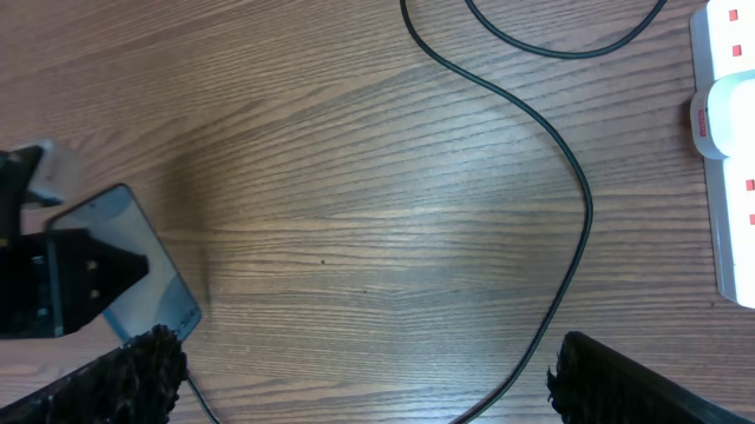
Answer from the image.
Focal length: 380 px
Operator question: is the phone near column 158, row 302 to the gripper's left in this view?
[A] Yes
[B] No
A

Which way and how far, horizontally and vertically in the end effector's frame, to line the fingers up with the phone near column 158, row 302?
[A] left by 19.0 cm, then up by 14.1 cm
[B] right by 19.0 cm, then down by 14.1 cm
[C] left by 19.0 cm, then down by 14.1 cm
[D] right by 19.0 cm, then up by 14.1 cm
C

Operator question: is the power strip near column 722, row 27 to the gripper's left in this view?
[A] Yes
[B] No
B

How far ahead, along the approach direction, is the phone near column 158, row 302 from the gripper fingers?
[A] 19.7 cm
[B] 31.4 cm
A

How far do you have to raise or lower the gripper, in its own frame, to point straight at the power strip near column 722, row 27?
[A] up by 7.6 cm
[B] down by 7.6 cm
A

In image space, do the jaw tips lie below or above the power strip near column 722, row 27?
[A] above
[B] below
B

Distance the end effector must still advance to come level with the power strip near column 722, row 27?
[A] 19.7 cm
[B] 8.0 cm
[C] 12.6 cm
A

